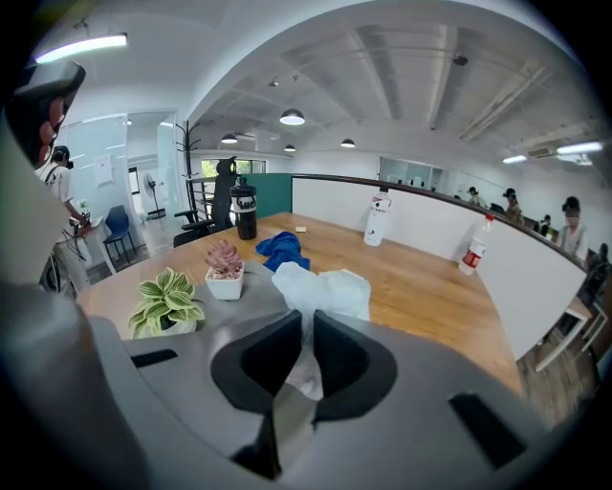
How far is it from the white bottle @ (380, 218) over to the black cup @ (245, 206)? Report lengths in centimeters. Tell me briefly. Taking depth into account, the white bottle @ (380, 218) and the black cup @ (245, 206) are 45.3 cm apart.
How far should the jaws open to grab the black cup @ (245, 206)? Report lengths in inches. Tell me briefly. In reality, the black cup @ (245, 206) is 3.1 in wide.
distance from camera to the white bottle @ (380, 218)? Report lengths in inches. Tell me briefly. From the viewpoint of this photo, the white bottle @ (380, 218) is 18.3 in away.
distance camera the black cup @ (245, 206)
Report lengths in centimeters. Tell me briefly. The camera is separated from the black cup @ (245, 206) by 43.8 cm.
